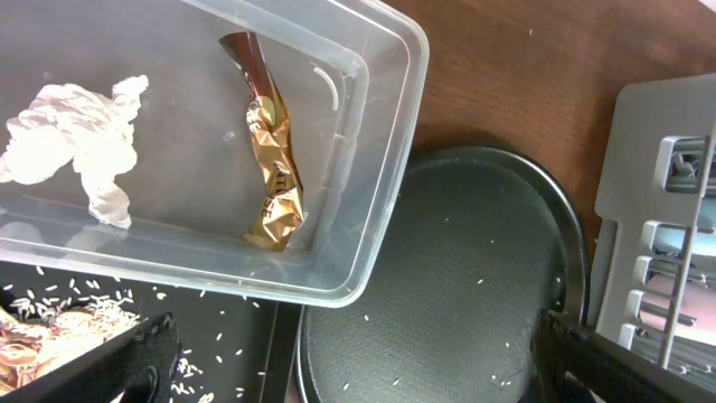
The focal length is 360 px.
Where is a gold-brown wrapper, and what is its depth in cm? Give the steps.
Location: (280, 219)
Edge pixels: (250, 32), (278, 251)
Size in pixels = sqrt((278 - 250)^2 + (251 - 32)^2) = 221 px
Physical size ≈ 15.8 cm
Distance = focal length * physical size / size in pixels = 360 * 15.8 / 221 = 25.7 cm
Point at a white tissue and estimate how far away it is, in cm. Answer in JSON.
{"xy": [73, 127], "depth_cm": 21.1}
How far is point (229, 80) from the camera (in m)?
0.28
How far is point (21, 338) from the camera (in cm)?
24.2
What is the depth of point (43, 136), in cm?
20.5
